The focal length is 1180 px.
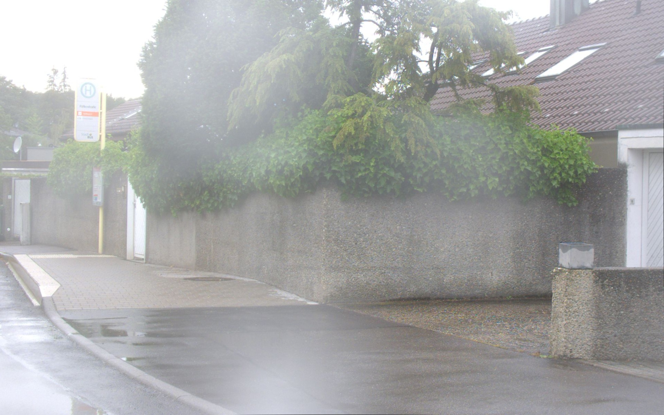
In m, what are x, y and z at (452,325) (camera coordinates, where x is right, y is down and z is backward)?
(1.37, 1.36, -13.27)

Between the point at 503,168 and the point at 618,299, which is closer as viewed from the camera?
the point at 618,299

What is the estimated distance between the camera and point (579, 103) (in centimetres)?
2256

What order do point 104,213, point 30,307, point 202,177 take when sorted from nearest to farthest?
point 30,307 < point 202,177 < point 104,213

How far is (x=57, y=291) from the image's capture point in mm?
15793

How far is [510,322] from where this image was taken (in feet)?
44.5

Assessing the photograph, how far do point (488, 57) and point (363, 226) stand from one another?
266 centimetres

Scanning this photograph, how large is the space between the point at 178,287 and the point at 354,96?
4200 millimetres

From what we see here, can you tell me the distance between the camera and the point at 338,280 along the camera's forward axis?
15.2 m

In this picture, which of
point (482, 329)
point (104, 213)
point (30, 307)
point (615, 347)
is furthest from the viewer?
point (104, 213)

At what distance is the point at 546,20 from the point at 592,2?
3552 millimetres

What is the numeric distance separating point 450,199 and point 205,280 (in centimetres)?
401

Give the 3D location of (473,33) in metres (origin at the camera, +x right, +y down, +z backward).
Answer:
(1.73, -2.05, -14.34)

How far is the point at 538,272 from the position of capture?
16.1 meters

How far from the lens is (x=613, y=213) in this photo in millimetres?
16388

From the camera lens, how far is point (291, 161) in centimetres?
1539

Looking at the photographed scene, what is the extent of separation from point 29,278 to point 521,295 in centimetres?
867

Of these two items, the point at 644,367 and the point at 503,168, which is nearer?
the point at 644,367

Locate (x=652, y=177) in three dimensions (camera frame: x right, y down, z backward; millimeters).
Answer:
(4515, -353, -16563)

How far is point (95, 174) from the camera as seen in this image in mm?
25529

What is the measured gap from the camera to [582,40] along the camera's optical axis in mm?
28320

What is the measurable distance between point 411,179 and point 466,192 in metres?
0.78

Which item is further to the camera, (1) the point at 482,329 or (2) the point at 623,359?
(1) the point at 482,329
